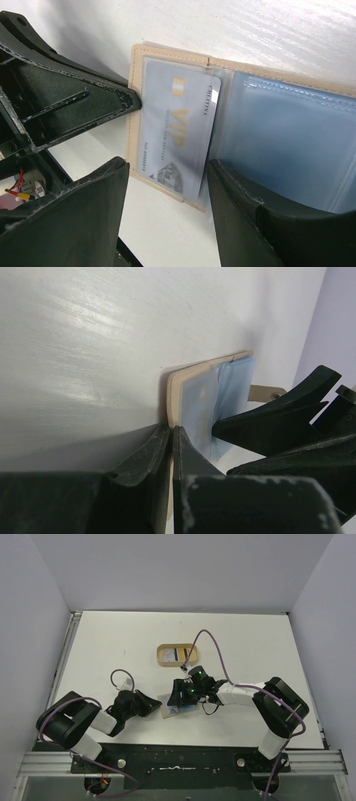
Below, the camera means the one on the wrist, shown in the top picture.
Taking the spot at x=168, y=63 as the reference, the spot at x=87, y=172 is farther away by twelve centimetres.
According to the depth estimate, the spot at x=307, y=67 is eleven centimetres from the camera.
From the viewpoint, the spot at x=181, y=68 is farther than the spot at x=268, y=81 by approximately two centimetres.
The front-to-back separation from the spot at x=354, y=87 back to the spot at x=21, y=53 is five centimetres.
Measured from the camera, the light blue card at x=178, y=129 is sixteen centimetres away.
